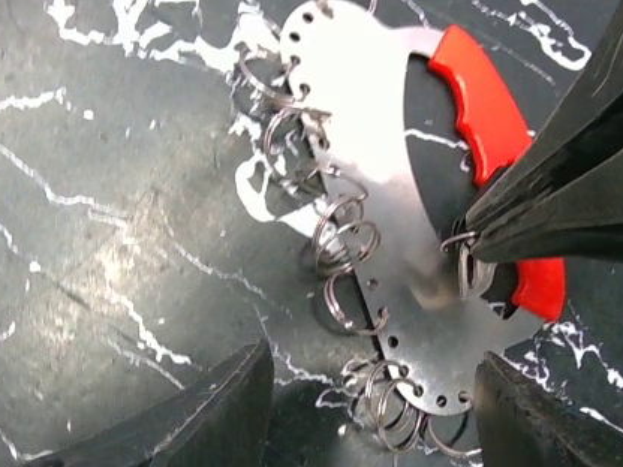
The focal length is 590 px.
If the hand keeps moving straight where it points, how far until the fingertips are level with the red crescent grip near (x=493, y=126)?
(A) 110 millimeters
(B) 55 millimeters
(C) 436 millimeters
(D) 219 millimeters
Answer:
A
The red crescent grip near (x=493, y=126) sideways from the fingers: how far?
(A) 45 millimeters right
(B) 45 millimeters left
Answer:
A
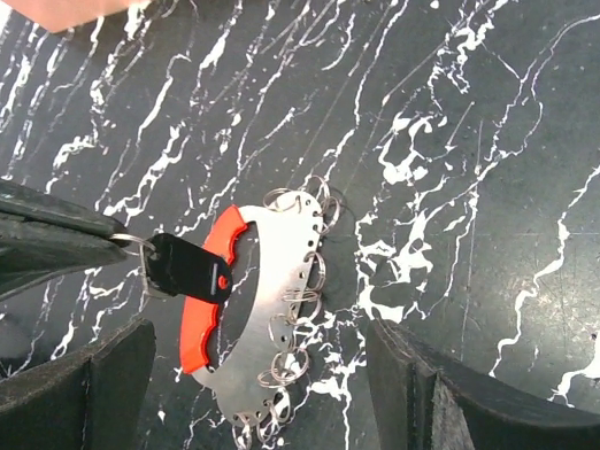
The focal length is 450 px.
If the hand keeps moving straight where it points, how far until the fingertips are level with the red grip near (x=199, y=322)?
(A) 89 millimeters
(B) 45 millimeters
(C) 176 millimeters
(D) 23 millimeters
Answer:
A
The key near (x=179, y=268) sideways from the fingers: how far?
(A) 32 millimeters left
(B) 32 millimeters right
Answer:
A
